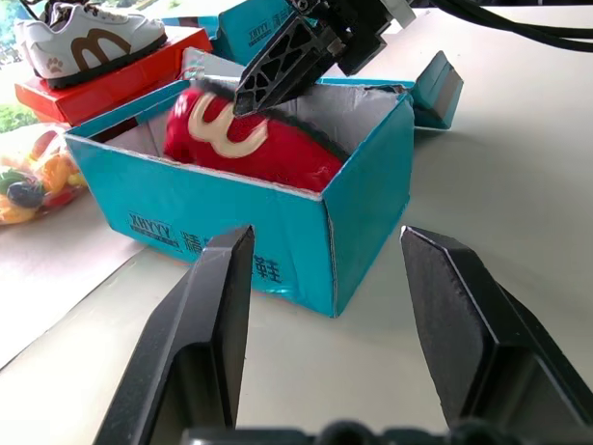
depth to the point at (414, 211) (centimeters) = 27
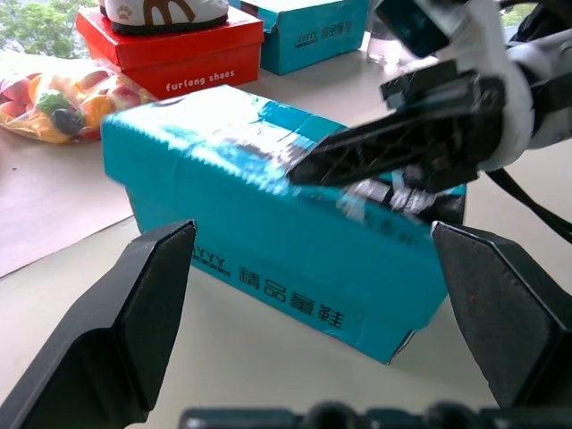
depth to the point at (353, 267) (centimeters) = 17
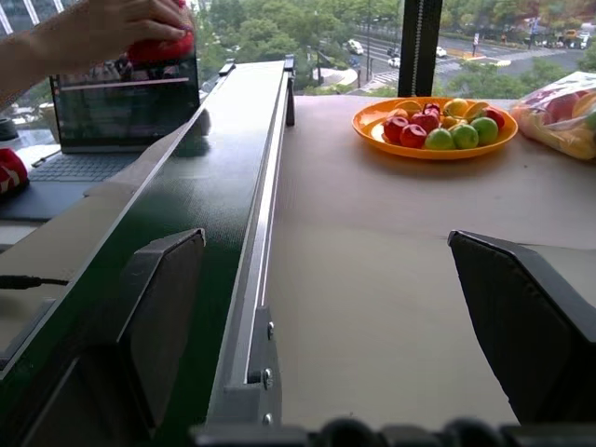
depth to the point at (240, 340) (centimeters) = 13
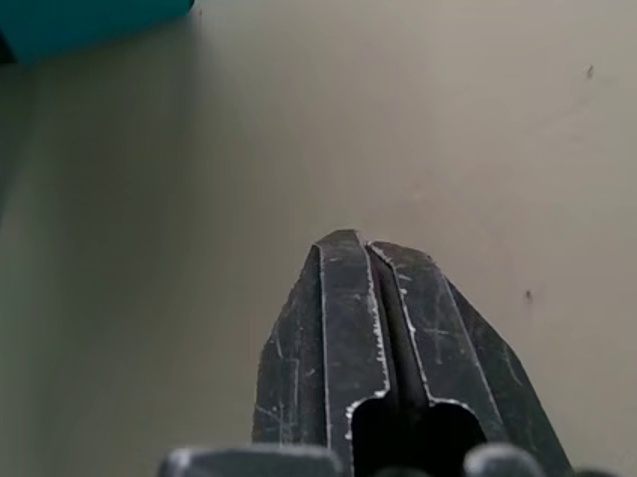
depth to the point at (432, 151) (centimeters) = 12
